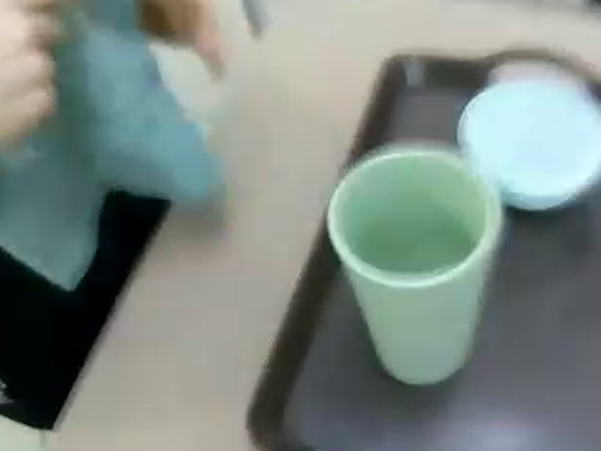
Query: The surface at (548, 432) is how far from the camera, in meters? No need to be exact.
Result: roughly 0.44 meters
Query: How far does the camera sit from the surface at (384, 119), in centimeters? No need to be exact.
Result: roughly 62 centimeters
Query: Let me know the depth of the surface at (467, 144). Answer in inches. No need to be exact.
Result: roughly 21 inches
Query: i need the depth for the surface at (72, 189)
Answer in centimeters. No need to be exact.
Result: roughly 51 centimeters
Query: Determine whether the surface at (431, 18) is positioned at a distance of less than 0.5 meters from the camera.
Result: no
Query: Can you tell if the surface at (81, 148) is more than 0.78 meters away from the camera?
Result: no
